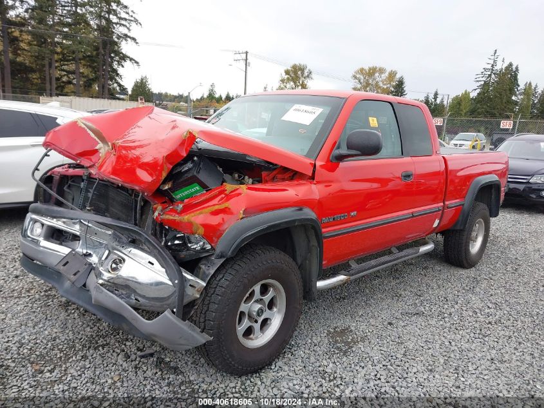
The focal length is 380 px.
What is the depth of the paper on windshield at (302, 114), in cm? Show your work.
Edge pixels: (280, 118), (323, 109)
Physical size ≈ 36.0 cm
Size in pixels = √((323 - 280)² + (118 - 109)²) = 44 px
Distance from the camera = focal length · physical size / size in pixels = 380 · 36.0 / 44 = 310.9 cm
